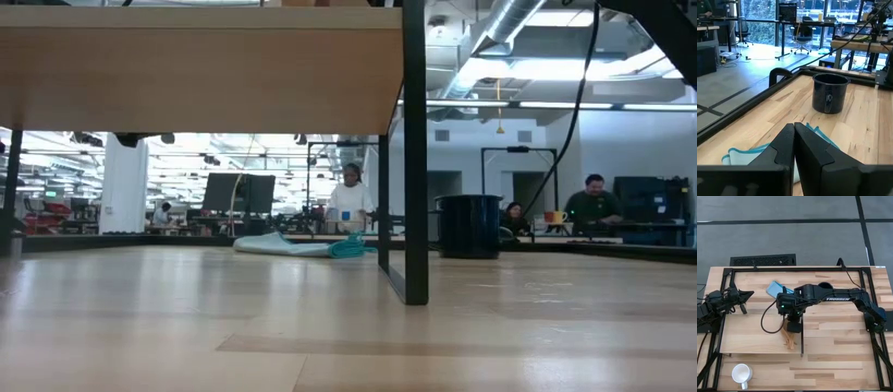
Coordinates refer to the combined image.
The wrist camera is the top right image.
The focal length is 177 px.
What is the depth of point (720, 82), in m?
3.02
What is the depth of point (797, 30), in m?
4.30
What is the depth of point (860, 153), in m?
0.35
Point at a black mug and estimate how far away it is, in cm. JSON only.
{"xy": [829, 93], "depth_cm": 46.9}
